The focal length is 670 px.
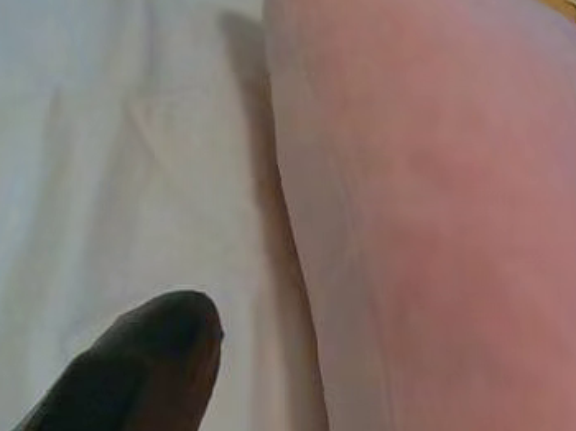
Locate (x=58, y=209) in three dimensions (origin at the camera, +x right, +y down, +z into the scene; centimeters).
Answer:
(-9.7, -0.2, 29.9)

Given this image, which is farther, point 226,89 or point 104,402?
point 226,89

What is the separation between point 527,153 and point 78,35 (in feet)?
0.772

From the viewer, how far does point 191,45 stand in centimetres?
39.0

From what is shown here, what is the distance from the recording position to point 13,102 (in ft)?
1.048

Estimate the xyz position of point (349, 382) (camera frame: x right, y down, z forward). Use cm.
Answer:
(2.3, 6.2, 24.3)

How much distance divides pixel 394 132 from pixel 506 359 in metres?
0.100

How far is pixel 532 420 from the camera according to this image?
193 mm

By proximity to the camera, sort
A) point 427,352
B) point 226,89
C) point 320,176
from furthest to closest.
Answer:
point 226,89
point 320,176
point 427,352

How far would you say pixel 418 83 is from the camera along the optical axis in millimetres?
266

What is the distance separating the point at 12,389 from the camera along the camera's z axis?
0.826ft

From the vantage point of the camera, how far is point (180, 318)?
0.095 m

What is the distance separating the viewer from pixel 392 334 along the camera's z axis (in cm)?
22.9

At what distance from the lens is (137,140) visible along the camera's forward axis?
33.7 centimetres

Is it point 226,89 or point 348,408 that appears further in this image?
point 226,89

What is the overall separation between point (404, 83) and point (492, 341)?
11.4 centimetres

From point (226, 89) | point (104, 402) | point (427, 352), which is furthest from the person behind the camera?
point (226, 89)

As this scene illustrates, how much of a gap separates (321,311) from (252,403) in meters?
0.050

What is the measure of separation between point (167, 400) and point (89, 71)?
0.969 feet

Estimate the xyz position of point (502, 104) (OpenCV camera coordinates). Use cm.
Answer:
(8.4, -4.3, 25.6)

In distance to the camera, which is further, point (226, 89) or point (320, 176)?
point (226, 89)

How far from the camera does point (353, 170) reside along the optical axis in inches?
10.48

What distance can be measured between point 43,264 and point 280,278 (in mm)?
103
